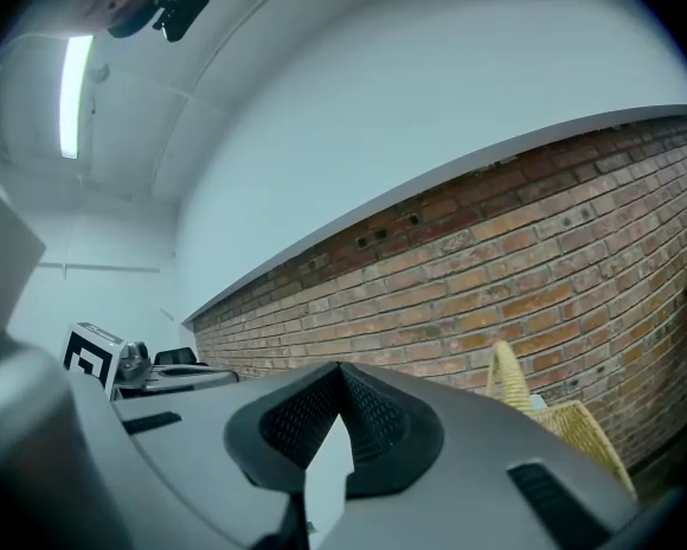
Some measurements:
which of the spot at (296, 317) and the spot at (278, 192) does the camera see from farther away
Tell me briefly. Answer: Farther: the spot at (296, 317)
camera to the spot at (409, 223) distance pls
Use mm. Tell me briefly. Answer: 552 mm.
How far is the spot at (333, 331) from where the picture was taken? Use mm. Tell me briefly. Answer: Its depth is about 687 mm.
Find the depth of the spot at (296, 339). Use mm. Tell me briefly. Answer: I'd say 790 mm.
